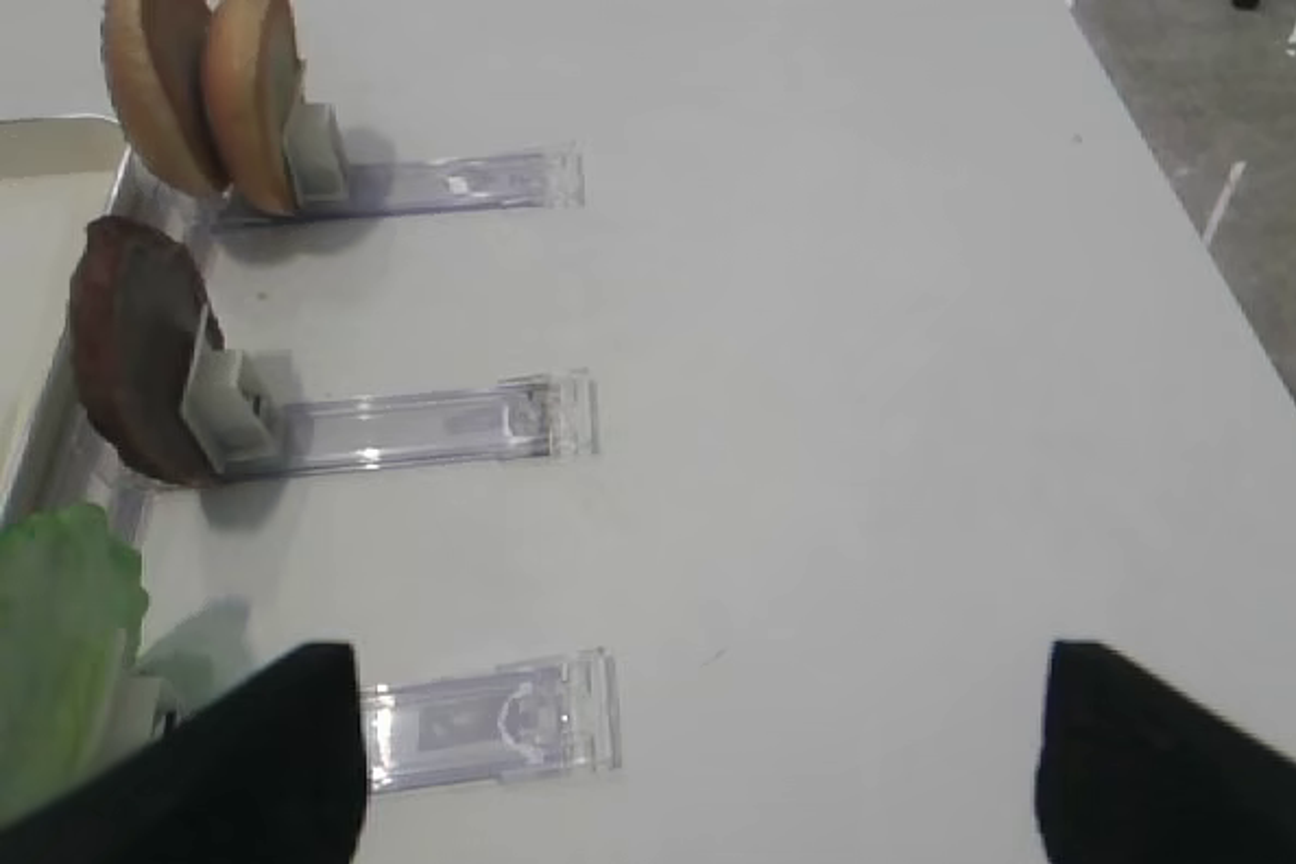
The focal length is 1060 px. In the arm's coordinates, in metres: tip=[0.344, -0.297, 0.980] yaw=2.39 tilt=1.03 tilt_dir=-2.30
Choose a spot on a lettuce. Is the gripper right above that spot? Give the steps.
Lettuce: pixel (66, 657)
Spot straight below the gripper: below the image
Gap right in the image ≈ -0.173 m
Gap up in the image ≈ 0.083 m
Image right, in the arm's axes = (cos(yaw), sin(yaw)) = (cos(2.39), sin(2.39)) = (-0.731, 0.683)
Image up, in the arm's axes = (-sin(yaw), cos(yaw)) = (-0.683, -0.731)
Move = gap right * image right + gap up * image up = -0.173 * (-0.731, 0.683) + 0.083 * (-0.683, -0.731) = (0.070, -0.179) m
Goal = tip + move = (0.344, -0.297) + (0.070, -0.179) = (0.414, -0.476) m
Length of the move = sqrt(0.070^2 + (-0.179)^2) = 0.192 m
Lined up (within 0.02 m)? 0.192 >= 0.02, so no
